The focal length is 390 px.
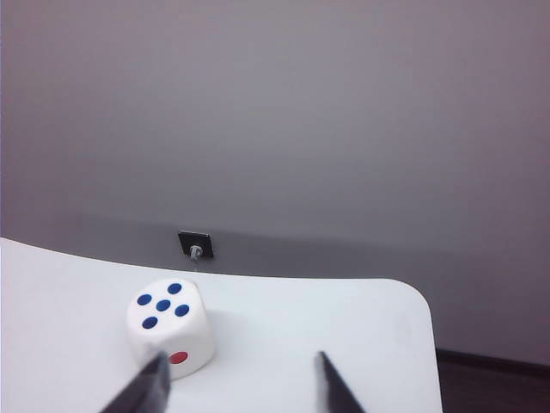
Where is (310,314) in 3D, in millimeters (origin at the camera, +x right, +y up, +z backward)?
(40, -142, -510)

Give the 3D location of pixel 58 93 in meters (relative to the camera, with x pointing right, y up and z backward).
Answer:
(-0.471, 0.238, -0.836)

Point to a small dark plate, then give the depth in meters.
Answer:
(192, 241), 1.060 meters

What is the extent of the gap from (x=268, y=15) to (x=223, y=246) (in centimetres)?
59.7

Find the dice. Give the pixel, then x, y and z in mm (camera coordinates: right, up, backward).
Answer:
[169,325], at (-115, -125, -409)

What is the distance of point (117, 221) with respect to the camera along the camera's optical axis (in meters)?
1.07

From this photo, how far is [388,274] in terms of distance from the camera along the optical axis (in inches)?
38.51

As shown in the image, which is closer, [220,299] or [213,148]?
[220,299]

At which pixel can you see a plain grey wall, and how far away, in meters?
(344, 130), 0.751 meters

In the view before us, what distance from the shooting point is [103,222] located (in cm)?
108.7

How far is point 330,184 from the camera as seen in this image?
0.84 meters

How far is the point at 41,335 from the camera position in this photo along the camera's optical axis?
0.51 meters

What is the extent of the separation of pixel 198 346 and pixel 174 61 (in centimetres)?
53.3

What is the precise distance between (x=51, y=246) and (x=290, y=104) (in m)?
0.93

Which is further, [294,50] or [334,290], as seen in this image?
[294,50]

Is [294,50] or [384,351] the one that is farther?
[294,50]

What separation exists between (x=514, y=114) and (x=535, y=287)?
461 millimetres

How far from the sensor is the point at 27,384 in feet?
1.49

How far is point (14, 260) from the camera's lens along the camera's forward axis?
60.9 cm

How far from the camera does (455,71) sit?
2.101ft
